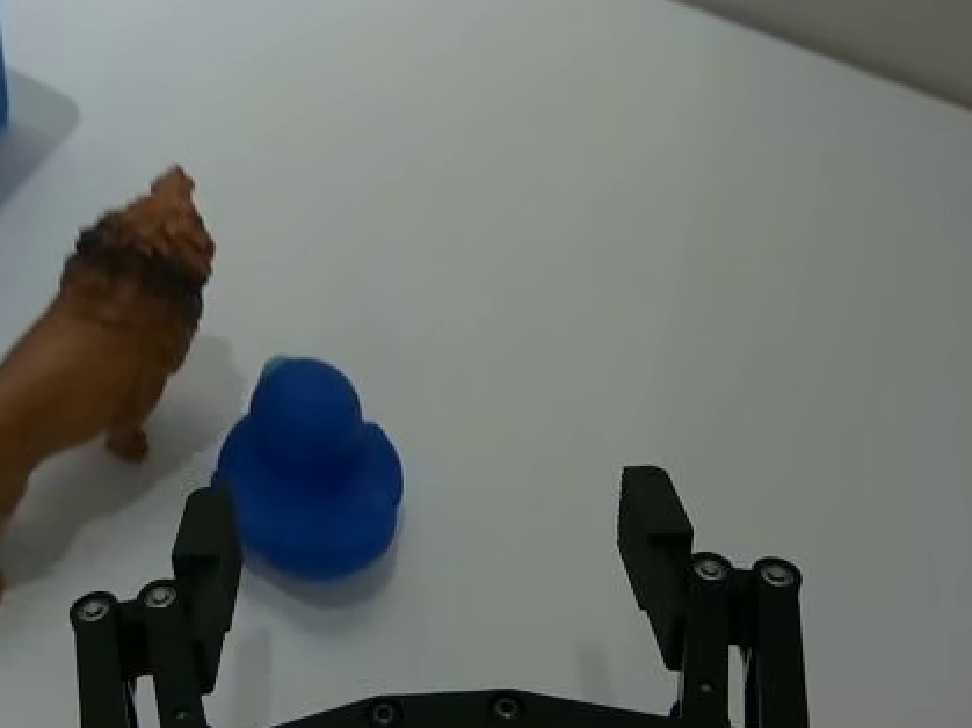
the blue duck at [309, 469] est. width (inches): 1.8
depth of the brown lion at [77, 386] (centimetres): 20.3
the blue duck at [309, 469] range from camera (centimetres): 21.9
